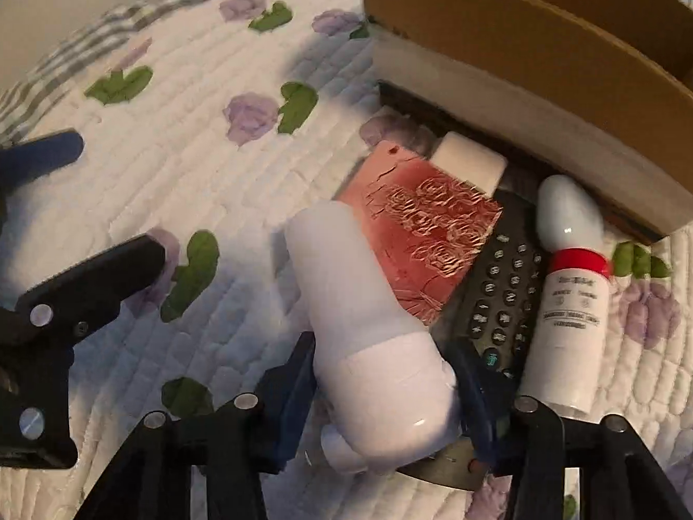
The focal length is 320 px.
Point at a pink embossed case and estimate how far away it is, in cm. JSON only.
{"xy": [427, 231], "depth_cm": 14.8}
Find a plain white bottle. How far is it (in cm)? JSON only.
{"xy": [370, 340], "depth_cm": 9.5}
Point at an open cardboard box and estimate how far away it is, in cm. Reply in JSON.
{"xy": [542, 42], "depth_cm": 9.9}
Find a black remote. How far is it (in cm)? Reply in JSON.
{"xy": [506, 294], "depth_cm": 14.4}
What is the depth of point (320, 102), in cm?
19.7
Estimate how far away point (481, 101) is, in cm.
14.8
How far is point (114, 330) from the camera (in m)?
0.121
